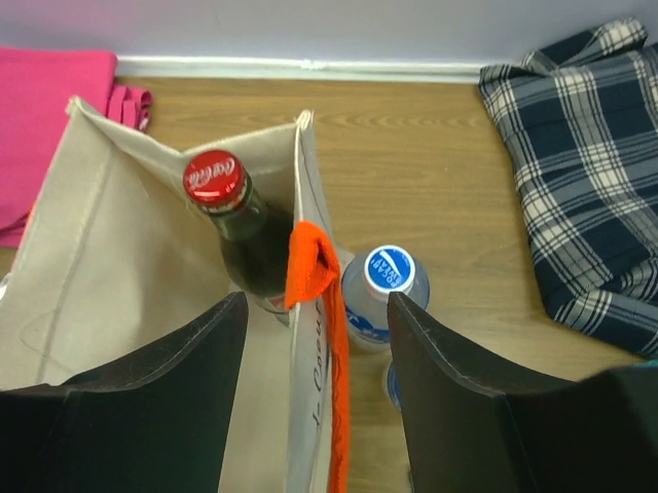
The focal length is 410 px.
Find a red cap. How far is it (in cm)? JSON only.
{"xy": [213, 177], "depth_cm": 17.3}
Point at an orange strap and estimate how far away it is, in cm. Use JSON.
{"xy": [314, 269], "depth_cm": 18.5}
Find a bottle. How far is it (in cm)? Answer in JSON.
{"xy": [254, 228], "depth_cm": 21.2}
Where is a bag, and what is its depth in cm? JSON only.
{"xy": [117, 266], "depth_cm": 24.8}
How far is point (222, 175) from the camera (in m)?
0.173
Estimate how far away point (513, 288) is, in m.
0.428
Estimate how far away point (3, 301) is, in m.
0.204
